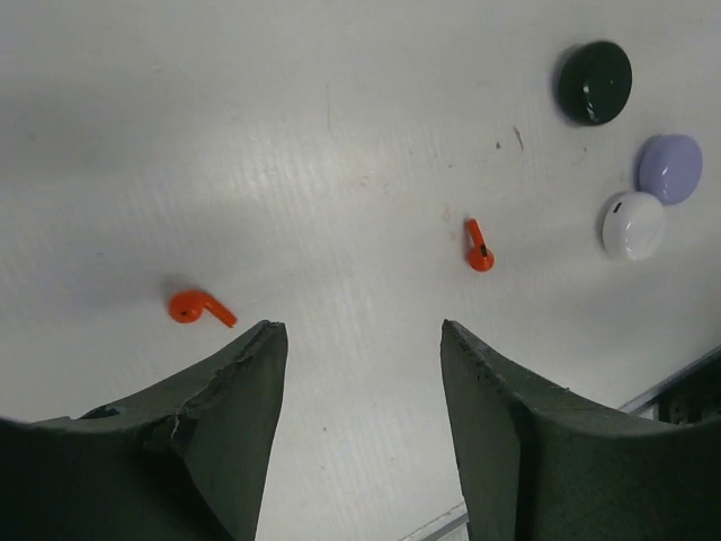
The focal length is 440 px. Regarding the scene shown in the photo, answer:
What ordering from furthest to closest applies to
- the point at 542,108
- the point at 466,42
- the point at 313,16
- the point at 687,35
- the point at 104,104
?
the point at 687,35 > the point at 542,108 > the point at 466,42 > the point at 313,16 > the point at 104,104

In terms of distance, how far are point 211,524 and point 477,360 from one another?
6.5 cm

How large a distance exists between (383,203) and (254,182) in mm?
70

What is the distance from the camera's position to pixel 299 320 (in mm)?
234

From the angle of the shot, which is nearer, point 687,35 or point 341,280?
point 341,280

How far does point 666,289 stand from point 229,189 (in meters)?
0.347

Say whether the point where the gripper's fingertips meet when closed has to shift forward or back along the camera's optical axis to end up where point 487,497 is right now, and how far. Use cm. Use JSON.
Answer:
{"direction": "back", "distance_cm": 6.0}

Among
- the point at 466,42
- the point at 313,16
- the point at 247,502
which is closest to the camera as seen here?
the point at 247,502

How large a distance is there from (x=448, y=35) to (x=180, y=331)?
20.7 centimetres

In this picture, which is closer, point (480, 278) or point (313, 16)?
point (313, 16)

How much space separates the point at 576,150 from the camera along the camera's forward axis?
0.287 meters

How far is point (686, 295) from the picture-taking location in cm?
36.7

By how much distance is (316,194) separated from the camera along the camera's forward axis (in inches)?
8.82

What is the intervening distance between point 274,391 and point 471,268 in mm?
173

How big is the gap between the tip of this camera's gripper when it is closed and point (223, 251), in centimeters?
9.5

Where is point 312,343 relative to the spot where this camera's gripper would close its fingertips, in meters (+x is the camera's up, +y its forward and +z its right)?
(-0.019, 0.090, -0.026)

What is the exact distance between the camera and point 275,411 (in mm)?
134

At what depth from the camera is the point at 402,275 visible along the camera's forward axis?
0.253 meters

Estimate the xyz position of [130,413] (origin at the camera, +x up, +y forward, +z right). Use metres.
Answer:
(-0.022, 0.069, -0.037)

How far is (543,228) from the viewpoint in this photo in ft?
0.948

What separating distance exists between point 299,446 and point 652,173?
0.967 feet

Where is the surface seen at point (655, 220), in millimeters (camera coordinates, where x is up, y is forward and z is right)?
(38, 302, 203)

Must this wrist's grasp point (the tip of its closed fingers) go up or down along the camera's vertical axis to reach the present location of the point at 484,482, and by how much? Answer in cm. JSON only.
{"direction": "down", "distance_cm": 2.5}

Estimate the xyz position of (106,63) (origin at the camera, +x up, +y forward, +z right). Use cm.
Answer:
(8.6, 17.8, -10.4)

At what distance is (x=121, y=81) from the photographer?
0.595ft

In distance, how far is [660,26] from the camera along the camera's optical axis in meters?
0.295

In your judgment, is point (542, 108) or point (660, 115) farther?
point (660, 115)
